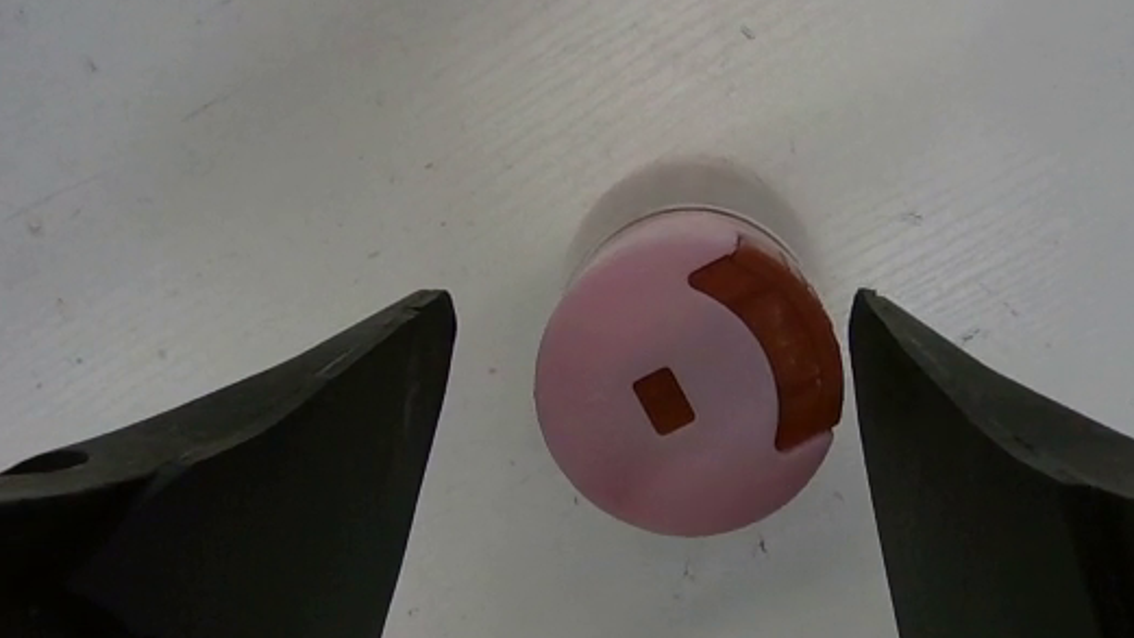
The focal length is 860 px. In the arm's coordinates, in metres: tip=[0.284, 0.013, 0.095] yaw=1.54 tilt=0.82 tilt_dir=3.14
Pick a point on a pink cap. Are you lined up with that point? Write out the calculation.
Pink cap: pixel (688, 366)
Spot straight below the gripper: (650, 316)
Error right in the picture ≈ 0.007 m
Error up in the picture ≈ -0.003 m
Picture right, in the arm's axes = (cos(yaw), sin(yaw)) = (cos(1.54), sin(1.54)) = (0.031, 1.000)
Picture up, in the arm's axes = (-sin(yaw), cos(yaw)) = (-1.000, 0.031)
Move = error right * picture right + error up * picture up = 0.007 * (0.031, 1.000) + (-0.003) * (-1.000, 0.031) = (0.003, 0.007) m
Target = tip + move = (0.284, 0.013) + (0.003, 0.007) = (0.287, 0.020) m
Distance to move = sqrt(0.003^2 + 0.007^2) = 0.008 m
Lined up (within 0.02 m)? 0.008 < 0.02, so yes
